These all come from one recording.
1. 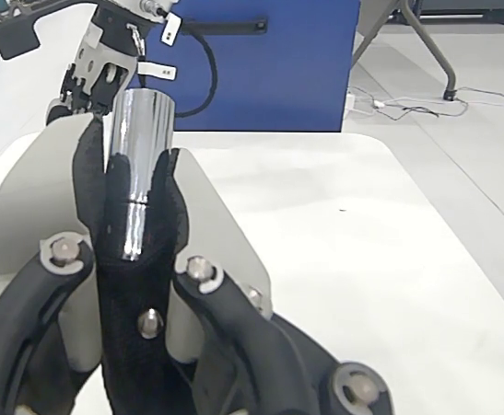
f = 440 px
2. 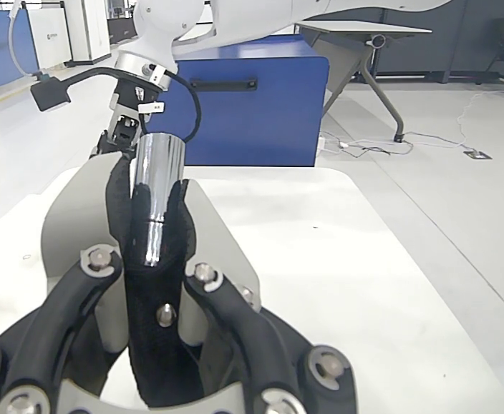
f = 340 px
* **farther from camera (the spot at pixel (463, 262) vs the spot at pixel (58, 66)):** The spot at pixel (58, 66).
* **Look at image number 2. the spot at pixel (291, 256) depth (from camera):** 0.5 metres.
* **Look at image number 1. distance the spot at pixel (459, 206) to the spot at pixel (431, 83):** 1.3 metres.
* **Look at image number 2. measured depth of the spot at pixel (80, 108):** 3.3 metres.
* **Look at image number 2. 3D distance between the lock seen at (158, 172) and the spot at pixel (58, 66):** 6.5 metres.
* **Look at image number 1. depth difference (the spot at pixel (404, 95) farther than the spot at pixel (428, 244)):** 2.1 metres.
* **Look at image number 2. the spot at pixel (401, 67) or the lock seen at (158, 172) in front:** The lock seen at (158, 172).
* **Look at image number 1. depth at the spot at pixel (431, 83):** 2.8 metres.
